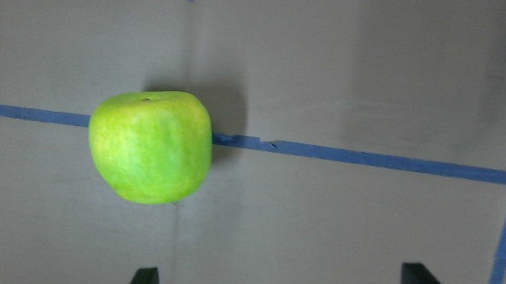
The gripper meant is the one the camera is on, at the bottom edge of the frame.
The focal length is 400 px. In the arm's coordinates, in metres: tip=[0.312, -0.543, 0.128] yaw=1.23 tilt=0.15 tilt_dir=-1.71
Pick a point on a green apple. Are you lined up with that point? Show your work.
Green apple: at (150, 137)
Spot straight below the gripper: (291, 183)
Offset right in the picture ≈ -0.079 m
Offset up in the picture ≈ 0.045 m
Picture right, in the arm's axes = (cos(yaw), sin(yaw)) = (cos(1.23), sin(1.23)) = (0.334, 0.942)
Picture up, in the arm's axes = (-sin(yaw), cos(yaw)) = (-0.942, 0.334)
Move = offset right · picture right + offset up · picture up = -0.079 · (0.334, 0.942) + 0.045 · (-0.942, 0.334) = (-0.069, -0.059) m
New position = tip + move = (0.312, -0.543) + (-0.069, -0.059) = (0.243, -0.602) m
Distance to move = √((-0.069)² + (-0.059)²) = 0.091 m
Lined up (within 0.02 m)? 0.091 ≥ 0.02, so no
